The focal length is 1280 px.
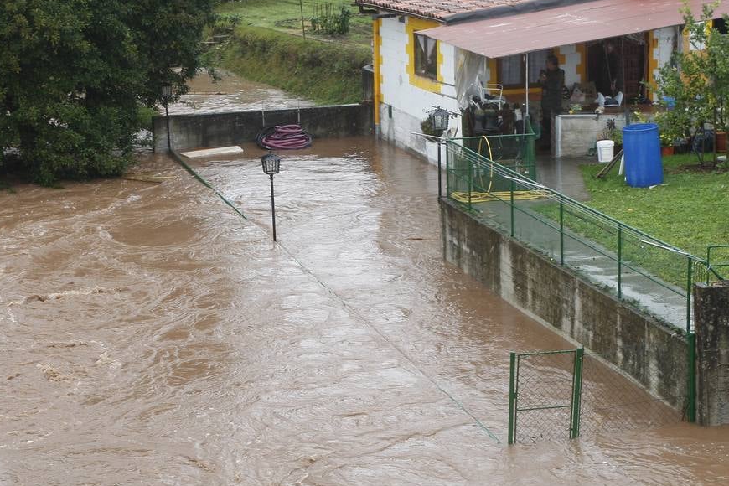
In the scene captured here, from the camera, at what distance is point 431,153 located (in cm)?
2694

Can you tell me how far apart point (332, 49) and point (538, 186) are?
19212 mm

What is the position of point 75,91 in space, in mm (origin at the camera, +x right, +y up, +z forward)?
(-6107, 3198, 26920)

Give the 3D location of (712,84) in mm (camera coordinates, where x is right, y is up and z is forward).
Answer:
(5465, 2492, 20020)

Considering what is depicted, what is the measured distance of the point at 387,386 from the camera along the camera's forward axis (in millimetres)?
15580

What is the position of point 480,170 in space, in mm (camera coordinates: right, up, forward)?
(1762, 1101, 19402)

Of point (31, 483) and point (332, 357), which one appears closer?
point (31, 483)

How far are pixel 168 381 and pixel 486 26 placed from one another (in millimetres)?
11194

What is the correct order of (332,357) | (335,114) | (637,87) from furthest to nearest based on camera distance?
(335,114) > (637,87) > (332,357)

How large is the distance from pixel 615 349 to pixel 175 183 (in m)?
13.8

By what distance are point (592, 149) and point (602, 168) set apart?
4.77ft

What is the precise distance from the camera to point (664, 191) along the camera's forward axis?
19.7 metres

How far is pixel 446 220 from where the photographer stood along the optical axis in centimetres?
2029

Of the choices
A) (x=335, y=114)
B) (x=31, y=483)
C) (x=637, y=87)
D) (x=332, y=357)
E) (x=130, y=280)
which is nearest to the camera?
(x=31, y=483)

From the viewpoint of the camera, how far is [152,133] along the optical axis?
30.1 metres

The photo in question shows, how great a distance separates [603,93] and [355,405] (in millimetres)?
12391

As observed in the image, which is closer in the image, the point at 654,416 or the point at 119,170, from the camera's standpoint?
the point at 654,416

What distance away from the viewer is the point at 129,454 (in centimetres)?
1401

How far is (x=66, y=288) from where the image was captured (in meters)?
19.9

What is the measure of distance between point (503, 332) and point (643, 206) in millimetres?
3278

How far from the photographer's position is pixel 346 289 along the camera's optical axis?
1917 centimetres

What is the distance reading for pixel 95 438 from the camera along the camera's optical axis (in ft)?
47.4

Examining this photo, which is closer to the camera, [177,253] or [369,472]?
[369,472]
